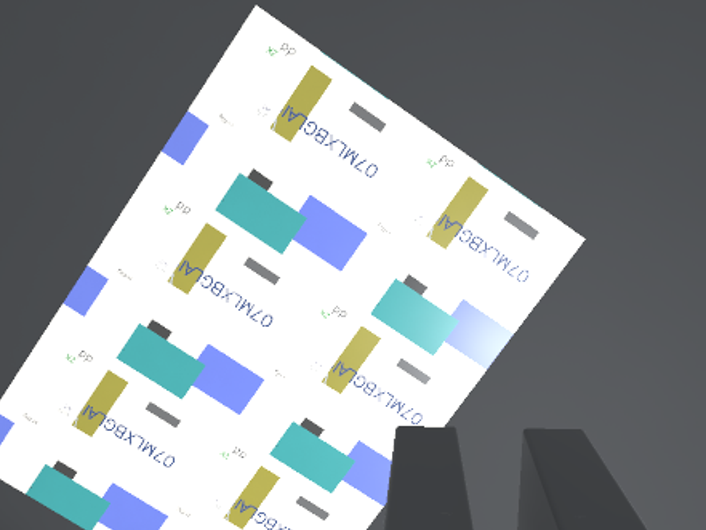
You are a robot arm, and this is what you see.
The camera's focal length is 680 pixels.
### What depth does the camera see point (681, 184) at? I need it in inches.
around 13.6in

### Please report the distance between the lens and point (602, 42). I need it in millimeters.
around 331mm

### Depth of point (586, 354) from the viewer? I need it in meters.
around 0.370m

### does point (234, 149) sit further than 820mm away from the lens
no

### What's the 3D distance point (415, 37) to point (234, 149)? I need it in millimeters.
around 110mm

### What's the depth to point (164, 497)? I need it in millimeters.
around 400mm

